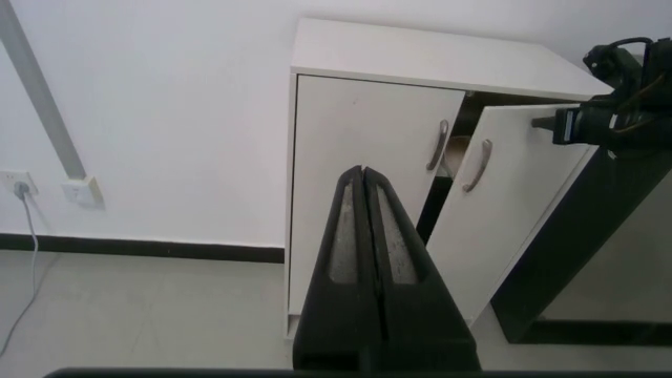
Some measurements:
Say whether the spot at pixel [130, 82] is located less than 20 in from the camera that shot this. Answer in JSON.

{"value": false}

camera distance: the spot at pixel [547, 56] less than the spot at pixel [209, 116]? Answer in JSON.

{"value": true}

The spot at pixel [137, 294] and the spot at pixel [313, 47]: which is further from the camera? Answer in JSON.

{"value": "spot at pixel [137, 294]"}

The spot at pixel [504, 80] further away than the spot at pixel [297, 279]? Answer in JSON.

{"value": false}

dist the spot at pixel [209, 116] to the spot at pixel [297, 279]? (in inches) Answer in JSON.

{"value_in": 16.2}

